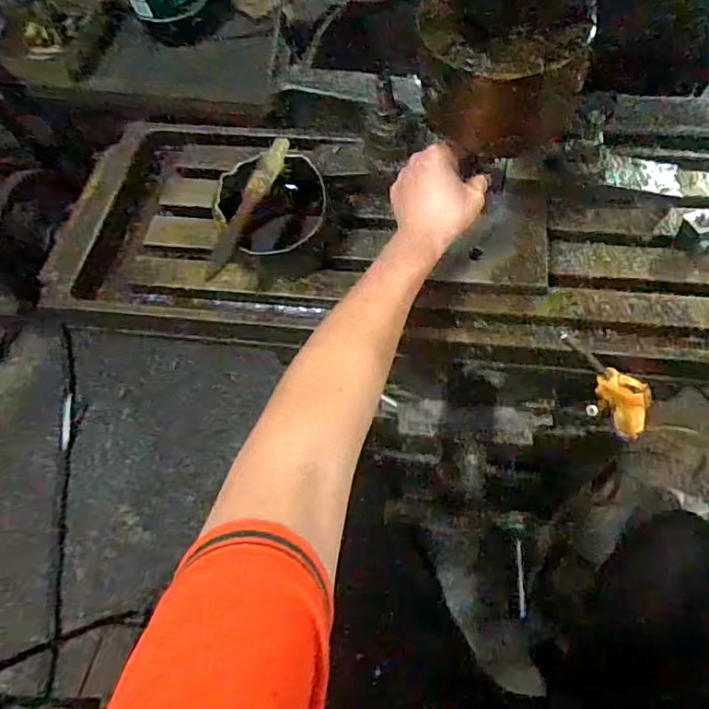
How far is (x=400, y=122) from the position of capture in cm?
46.4

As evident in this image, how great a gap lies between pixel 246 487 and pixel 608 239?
39.1 cm

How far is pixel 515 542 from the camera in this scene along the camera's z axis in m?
0.620

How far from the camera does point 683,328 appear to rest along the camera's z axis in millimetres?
454

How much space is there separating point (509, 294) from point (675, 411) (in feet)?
3.257

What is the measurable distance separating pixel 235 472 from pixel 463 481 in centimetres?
37.7

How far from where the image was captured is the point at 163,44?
4.338 feet

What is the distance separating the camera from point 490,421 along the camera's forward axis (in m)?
0.618

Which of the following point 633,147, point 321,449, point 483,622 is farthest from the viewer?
point 483,622

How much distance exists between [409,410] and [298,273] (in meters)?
0.213

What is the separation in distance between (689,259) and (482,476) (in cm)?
31.8

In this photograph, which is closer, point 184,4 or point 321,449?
point 321,449

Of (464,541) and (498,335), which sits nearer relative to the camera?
(498,335)

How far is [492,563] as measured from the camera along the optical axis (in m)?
0.625

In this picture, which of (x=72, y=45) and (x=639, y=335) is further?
(x=72, y=45)

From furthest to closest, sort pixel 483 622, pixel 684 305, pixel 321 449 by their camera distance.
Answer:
pixel 483 622 > pixel 684 305 > pixel 321 449

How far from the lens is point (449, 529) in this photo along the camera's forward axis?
0.636m

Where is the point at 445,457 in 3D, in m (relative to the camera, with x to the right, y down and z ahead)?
(0.108, 0.114, 0.640)

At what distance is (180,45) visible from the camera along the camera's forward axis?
1.345m

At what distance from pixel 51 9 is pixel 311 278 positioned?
1.435 metres

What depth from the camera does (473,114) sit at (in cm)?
46.5

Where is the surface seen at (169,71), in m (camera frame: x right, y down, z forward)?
(-0.461, -0.721, 1.380)

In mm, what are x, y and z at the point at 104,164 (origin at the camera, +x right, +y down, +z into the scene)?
(-266, -209, 612)
